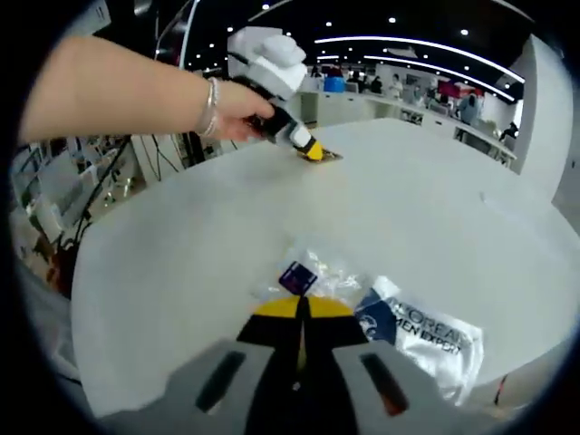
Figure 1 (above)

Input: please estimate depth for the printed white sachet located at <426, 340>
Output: It's about 3.4 inches away.
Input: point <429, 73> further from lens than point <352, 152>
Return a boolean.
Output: True
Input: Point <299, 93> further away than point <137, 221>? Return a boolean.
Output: True
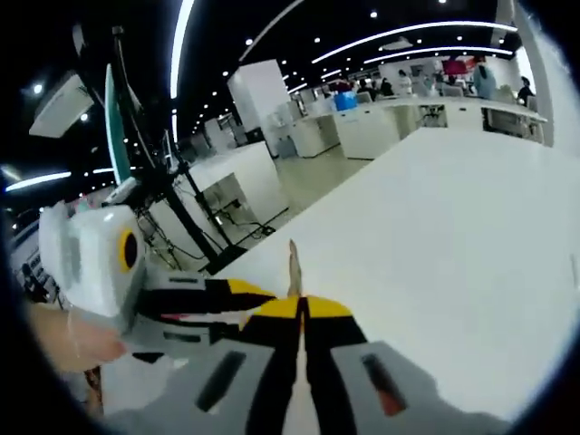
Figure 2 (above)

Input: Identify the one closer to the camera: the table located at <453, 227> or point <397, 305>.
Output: The nearer one is point <397, 305>.
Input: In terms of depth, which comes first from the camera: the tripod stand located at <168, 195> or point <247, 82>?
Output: The tripod stand located at <168, 195>.
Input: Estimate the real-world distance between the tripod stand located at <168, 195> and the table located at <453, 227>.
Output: ~24.0 inches
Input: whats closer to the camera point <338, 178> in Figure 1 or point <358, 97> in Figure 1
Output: Point <338, 178> in Figure 1, I think.
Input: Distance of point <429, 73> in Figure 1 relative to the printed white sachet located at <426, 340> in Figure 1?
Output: Just about 211.1 inches.
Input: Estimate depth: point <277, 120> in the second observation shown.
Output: It's about 142.2 inches away.
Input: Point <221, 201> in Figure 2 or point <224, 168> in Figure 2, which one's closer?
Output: Point <224, 168> in Figure 2, by the look of it.
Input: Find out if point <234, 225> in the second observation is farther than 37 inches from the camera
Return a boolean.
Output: True
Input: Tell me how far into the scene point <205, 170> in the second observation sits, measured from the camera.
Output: Somewhere near 57.0 inches.
